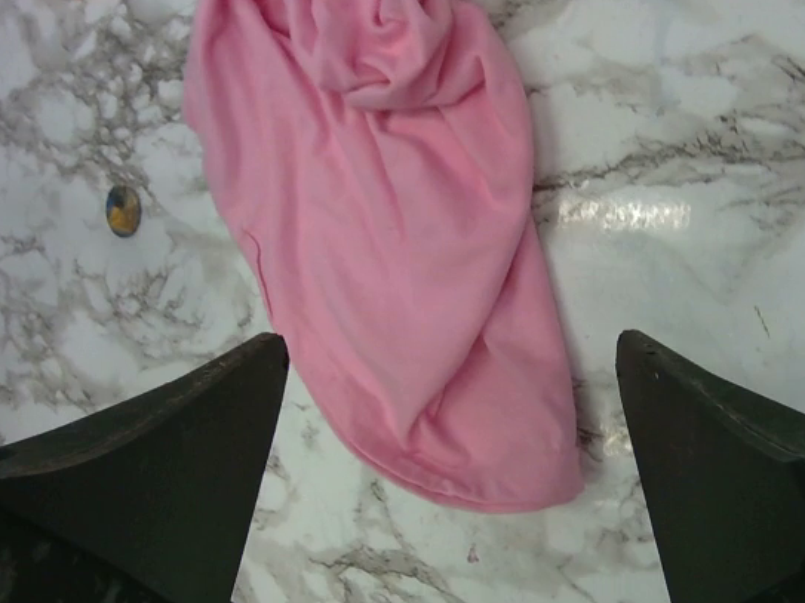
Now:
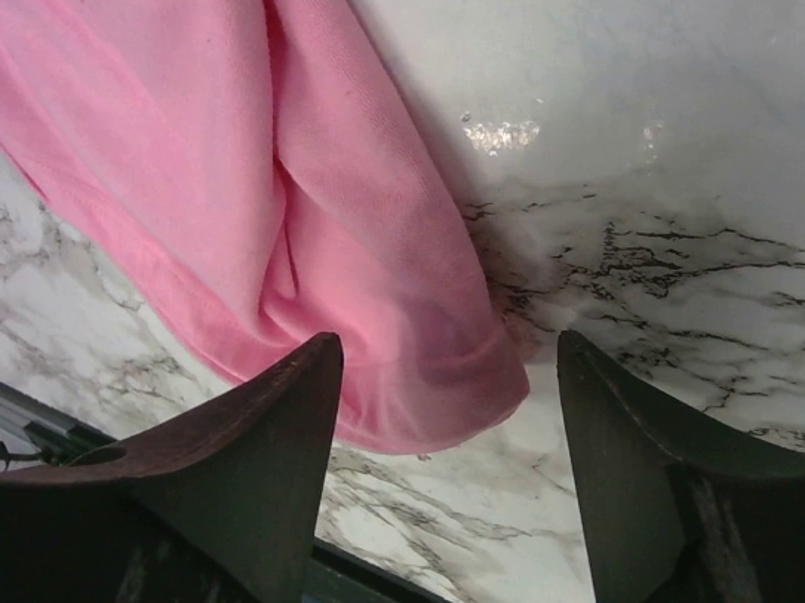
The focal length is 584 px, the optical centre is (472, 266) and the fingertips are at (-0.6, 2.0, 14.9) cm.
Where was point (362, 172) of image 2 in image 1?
[527, 347]
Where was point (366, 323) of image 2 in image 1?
[478, 441]
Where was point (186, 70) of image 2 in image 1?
[459, 278]
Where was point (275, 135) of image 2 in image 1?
[487, 318]
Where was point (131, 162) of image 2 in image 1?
[367, 312]
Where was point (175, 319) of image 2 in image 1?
[336, 414]
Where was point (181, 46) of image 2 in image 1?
[462, 266]
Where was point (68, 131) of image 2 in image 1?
[329, 285]
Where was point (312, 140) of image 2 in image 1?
[508, 325]
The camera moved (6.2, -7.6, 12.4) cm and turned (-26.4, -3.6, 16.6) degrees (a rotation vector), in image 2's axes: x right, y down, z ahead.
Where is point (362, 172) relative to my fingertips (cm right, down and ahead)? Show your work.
Same point in image 1: (527, 347)
Lens distortion: small
With the camera's turn undone = (527, 347) rotated by (26.4, 3.6, -16.6) degrees = (549, 47)
Parallax in x = 549 - 362 = 187 px
Pixels from centre = 549 - 472 = 77 px
Depth = (focal length * move right - pixels from centre * move ahead) / parallax = (584 * 6.2 - 77 * 12.4) / 187 = (3620.8 - 954.8) / 187 = 2666 / 187 = 14.3 cm
Right of the camera = (x - centre x) * depth / focal length = (362 - 472) * 14.3 / 584 = -2.7 cm
Down from the camera = (y - centre y) * depth / focal length = (172 - 266) * 14.3 / 584 = -2.3 cm
Offset = (right, down, depth) - fingertips = (-2.7, -2.3, 14.3) - (-0.6, 2.0, 14.9) = (-2.1, -4.3, -0.6) cm
Would the fingertips close on that exact spot? no
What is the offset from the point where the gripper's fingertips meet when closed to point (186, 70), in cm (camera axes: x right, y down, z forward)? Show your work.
Same point in image 1: (459, 278)
Lens distortion: small
With the camera's turn undone = (459, 278) rotated by (26.4, 3.6, -16.6) degrees = (459, -7)
Parallax in x = 459 - 186 = 273 px
Pixels from centre = 459 - 472 = -13 px
Depth = (focal length * move right - pixels from centre * move ahead) / parallax = (584 * 6.2 - (-13) * 12.4) / 273 = (3620.8 - (-161.2)) / 273 = 3782 / 273 = 13.9 cm
Right of the camera: about -7.0 cm
Down from the camera: about -4.7 cm
Offset = (right, down, depth) - fingertips = (-7.0, -4.7, 13.9) - (-0.6, 2.0, 14.9) = (-6.4, -6.7, -1.0) cm
Would the fingertips close on that exact spot? no
